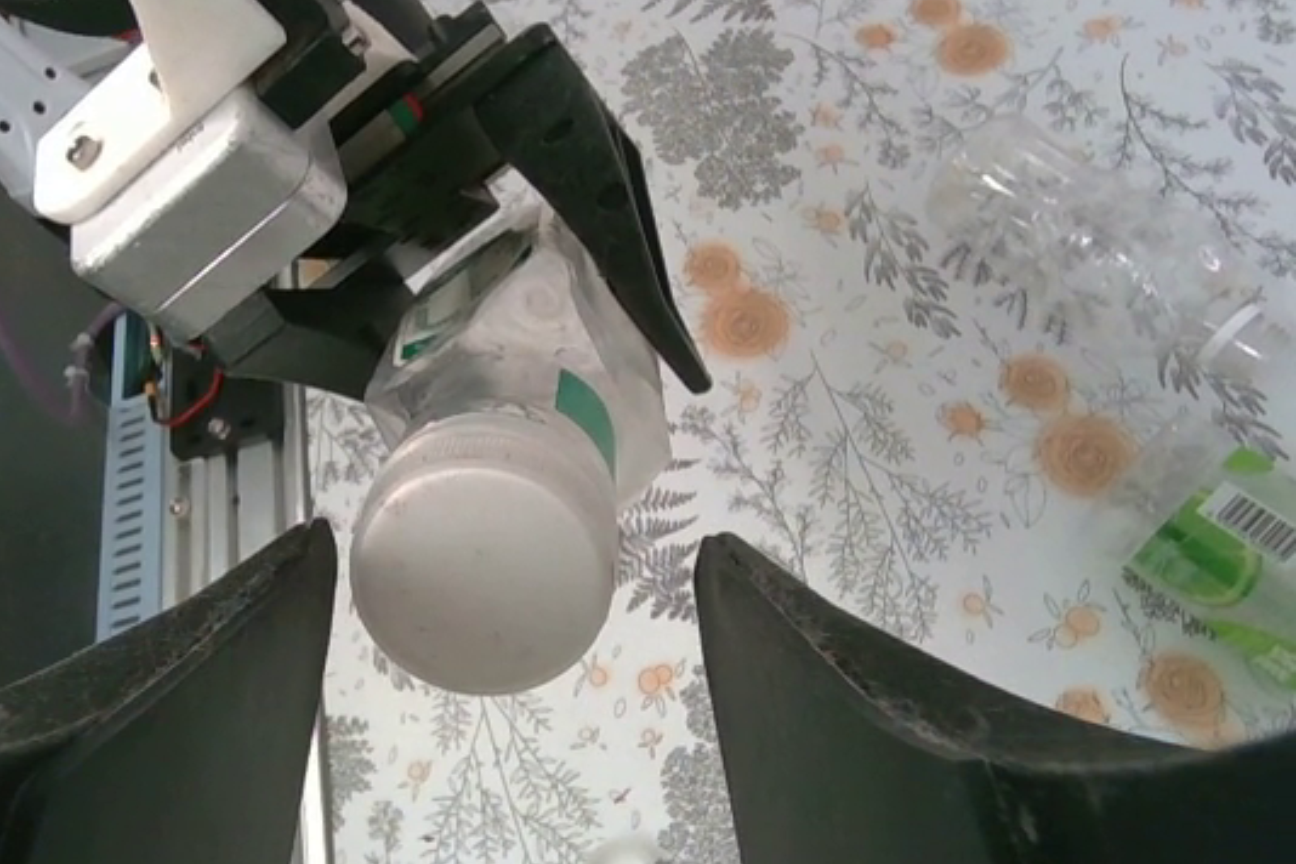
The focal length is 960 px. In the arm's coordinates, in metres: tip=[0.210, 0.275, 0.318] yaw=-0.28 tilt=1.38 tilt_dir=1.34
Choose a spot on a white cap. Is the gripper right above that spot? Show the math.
White cap: pixel (484, 542)
Spot straight below the gripper: (513, 550)
Gap right in the picture: about -0.001 m
Gap up in the picture: about -0.003 m
Picture right, in the arm's axes = (cos(yaw), sin(yaw)) = (cos(-0.28), sin(-0.28)) = (0.961, -0.276)
Picture up, in the arm's axes = (-sin(yaw), cos(yaw)) = (0.276, 0.961)
Move = gap right * picture right + gap up * picture up = -0.001 * (0.961, -0.276) + (-0.003) * (0.276, 0.961) = (-0.002, -0.003) m
Goal = tip + move = (0.210, 0.275) + (-0.002, -0.003) = (0.208, 0.272) m
Distance to move = sqrt((-0.002)^2 + (-0.003)^2) = 0.004 m
Lined up (within 0.02 m)? 0.004 < 0.02, so yes
